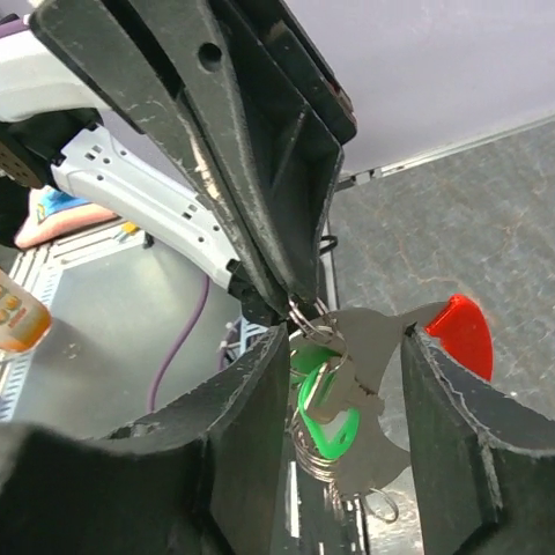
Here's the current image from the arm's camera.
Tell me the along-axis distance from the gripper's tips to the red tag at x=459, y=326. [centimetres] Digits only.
1.6

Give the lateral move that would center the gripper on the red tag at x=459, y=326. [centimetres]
right: 4.0

